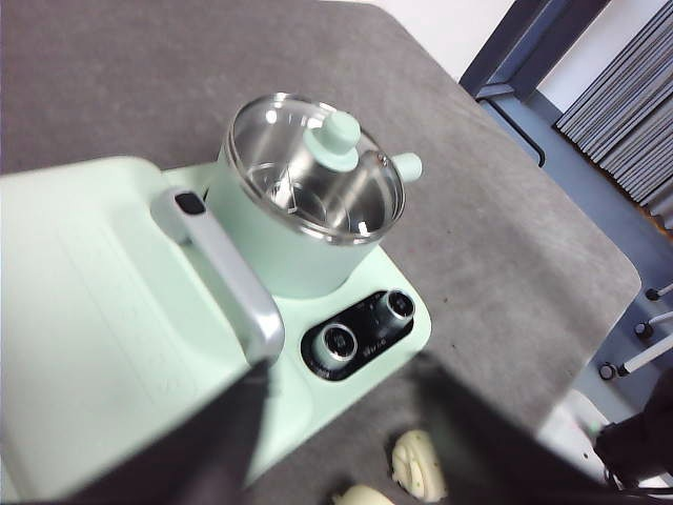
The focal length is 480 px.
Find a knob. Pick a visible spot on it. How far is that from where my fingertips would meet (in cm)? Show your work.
Where the fingertips would meet: pixel (348, 367), depth ≈ 12.3 cm
Knob: pixel (334, 344), depth ≈ 37.9 cm
Forward = object depth - fingertip depth = 37.9 - 12.3 = 25.6 cm
Right of the fingertips ≈ -0.9 cm
Down from the fingertips ≈ 4.3 cm
Straight-line distance = √(forward² + right² + down²) = √(25.6² + (-0.9)² + 4.3²) = 26.0 cm
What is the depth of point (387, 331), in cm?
43.6
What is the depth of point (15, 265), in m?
0.293
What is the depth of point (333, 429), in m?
0.419
